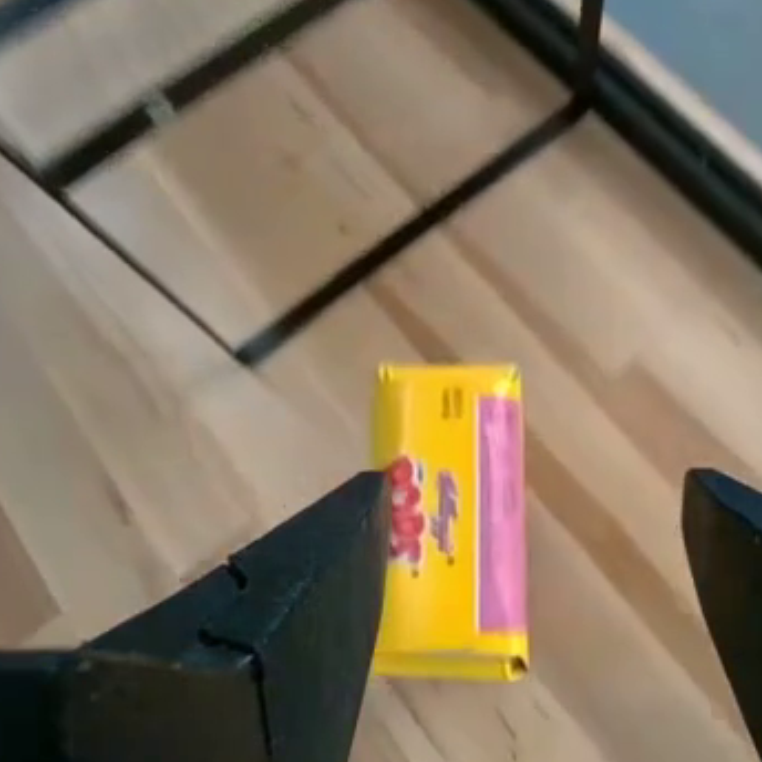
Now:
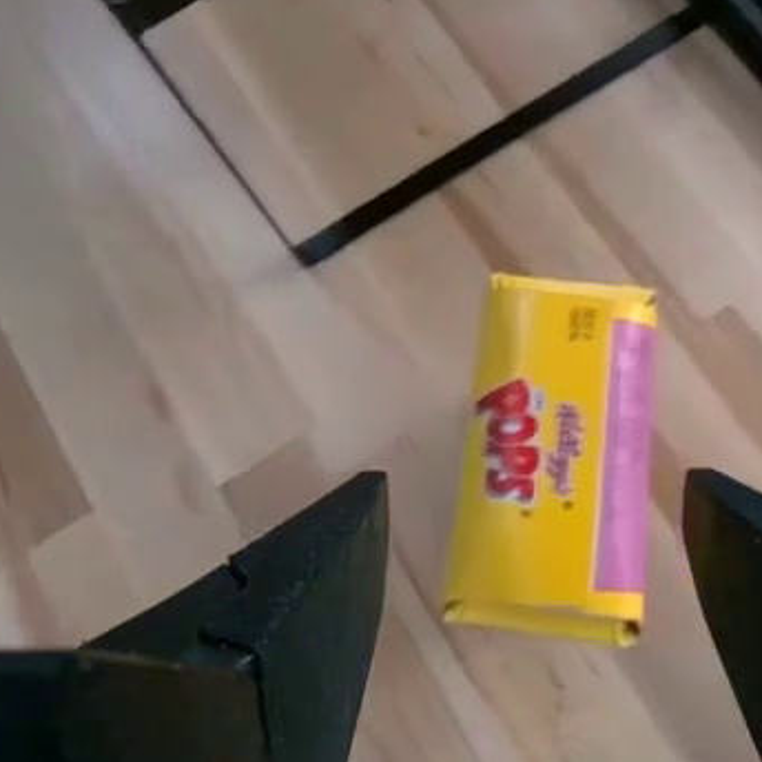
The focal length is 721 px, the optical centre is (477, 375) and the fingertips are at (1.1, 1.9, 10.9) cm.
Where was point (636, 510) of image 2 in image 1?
[513, 559]
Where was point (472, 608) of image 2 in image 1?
[376, 660]
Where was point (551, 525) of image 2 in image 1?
[438, 580]
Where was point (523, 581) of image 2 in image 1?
[415, 631]
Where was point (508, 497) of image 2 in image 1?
[400, 558]
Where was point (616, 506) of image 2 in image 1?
[494, 557]
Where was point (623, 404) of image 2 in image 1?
[494, 468]
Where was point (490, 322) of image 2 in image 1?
[379, 408]
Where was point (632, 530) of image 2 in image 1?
[511, 576]
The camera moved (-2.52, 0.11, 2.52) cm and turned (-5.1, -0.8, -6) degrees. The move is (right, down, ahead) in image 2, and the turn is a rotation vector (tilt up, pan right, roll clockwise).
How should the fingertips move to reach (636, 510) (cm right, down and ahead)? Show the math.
In image 1: (513, 559)
Lens distortion: small
Corrected for the turn = (513, 559) rotated by (5.1, 0.8, 6) degrees = (507, 495)
Shift in x = 507 - 636 = -129 px
Pixels from centre = 507 - 477 = 30 px
Depth = (focal length * move right - pixels from centre * move ahead) / shift = (721 * (-2.52) - 30 * 2.52) / (-129) = (-1816.92 - 75.6) / (-129) = -1892.52 / (-129) = 14.7 cm
Right of the camera = (x - centre x) * depth / focal length = (636 - 477) * 14.7 / 721 = 3.2 cm
Down from the camera = (y - centre y) * depth / focal length = (510 - 375) * 14.7 / 721 = 2.8 cm
From the fingertips = (right, down, depth) - fingertips = (3.2, 2.8, 14.7) - (1.1, 1.9, 10.9) = (2.1, 0.9, 3.8) cm
Between the fingers? no
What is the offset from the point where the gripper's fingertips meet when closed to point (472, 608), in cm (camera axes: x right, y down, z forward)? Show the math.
In image 1: (376, 660)
Lens distortion: small
Corrected for the turn = (376, 660) rotated by (5.1, 0.8, 6) degrees = (364, 577)
Shift in x = 364 - 472 = -108 px
Pixels from centre = 364 - 477 = -113 px
Depth = (focal length * move right - pixels from centre * move ahead) / shift = (721 * (-2.52) - (-113) * 2.52) / (-108) = (-1816.92 - (-284.76)) / (-108) = -1532.16 / (-108) = 14.2 cm
Right of the camera = (x - centre x) * depth / focal length = (472 - 477) * 14.2 / 721 = -0.1 cm
Down from the camera = (y - centre y) * depth / focal length = (608 - 375) * 14.2 / 721 = 4.6 cm
From the fingertips = (right, down, depth) - fingertips = (-0.1, 4.6, 14.2) - (1.1, 1.9, 10.9) = (-1.2, 2.7, 3.3) cm
Between the fingers? no
